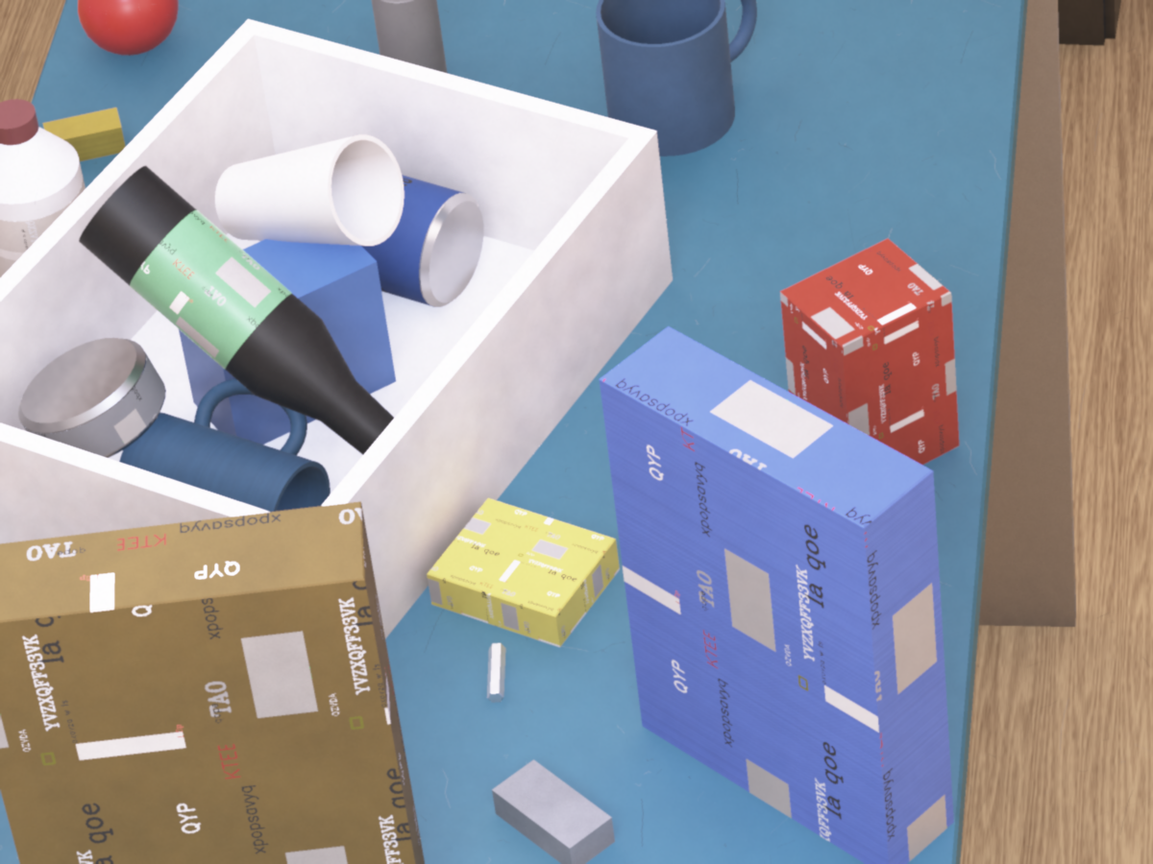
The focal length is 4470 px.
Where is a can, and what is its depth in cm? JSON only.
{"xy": [94, 396], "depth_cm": 264.0}
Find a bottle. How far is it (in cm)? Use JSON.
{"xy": [230, 306], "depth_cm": 261.0}
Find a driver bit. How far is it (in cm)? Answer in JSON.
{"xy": [496, 673], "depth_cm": 256.7}
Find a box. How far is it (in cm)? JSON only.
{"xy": [782, 597], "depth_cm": 234.9}
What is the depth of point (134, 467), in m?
2.653
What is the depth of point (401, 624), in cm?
261.6
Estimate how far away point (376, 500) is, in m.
2.551
